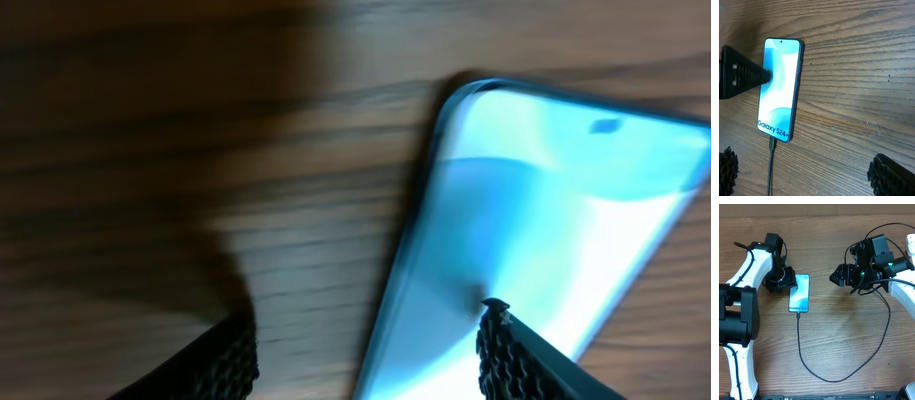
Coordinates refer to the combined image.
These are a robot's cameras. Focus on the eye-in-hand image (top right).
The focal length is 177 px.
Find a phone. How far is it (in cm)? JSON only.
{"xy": [780, 90], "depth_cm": 27.6}
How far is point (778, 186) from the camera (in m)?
0.305
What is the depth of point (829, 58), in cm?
23.5
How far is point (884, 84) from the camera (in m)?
0.200
